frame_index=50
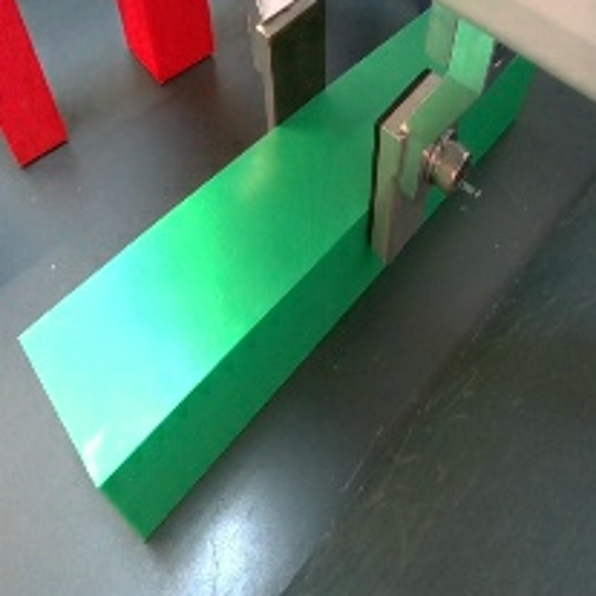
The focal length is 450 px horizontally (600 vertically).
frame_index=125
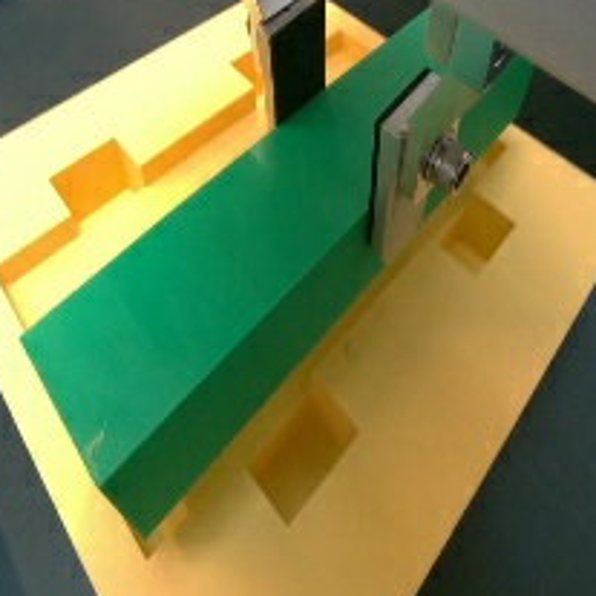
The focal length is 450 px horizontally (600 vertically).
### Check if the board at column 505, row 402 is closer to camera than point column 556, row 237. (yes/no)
yes

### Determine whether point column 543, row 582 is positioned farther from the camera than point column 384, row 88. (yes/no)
yes

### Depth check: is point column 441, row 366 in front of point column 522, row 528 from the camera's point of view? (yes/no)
yes

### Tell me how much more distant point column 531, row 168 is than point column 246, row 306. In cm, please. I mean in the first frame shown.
6.9 centimeters

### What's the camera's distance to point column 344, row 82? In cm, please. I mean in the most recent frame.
15.0 centimeters

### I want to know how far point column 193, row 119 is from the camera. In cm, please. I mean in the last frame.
22.4 centimeters

